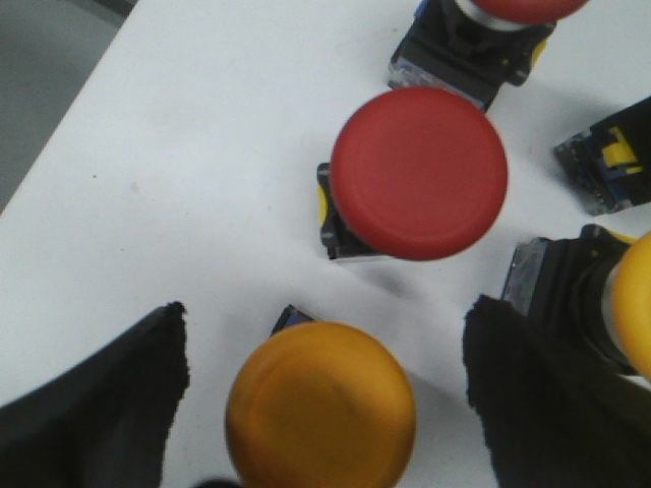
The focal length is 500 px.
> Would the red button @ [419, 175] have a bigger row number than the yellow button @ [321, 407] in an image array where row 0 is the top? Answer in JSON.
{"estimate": "no"}
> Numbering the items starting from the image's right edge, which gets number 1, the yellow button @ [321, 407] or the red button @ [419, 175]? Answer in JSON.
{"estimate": "the red button"}
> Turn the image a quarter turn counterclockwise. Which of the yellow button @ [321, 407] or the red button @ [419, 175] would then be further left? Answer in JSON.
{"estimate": "the red button"}
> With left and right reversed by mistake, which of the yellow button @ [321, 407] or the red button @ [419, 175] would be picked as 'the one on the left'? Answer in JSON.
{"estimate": "the red button"}
